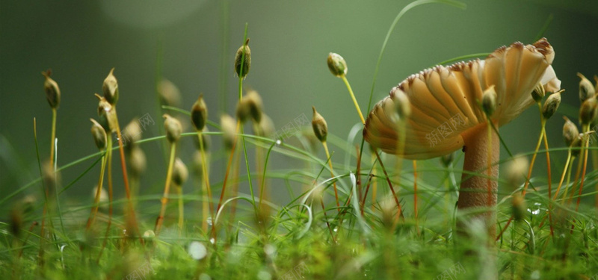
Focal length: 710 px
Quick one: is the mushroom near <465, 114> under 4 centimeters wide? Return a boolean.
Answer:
true
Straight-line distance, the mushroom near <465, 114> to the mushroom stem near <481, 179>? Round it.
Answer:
~1 centimeter
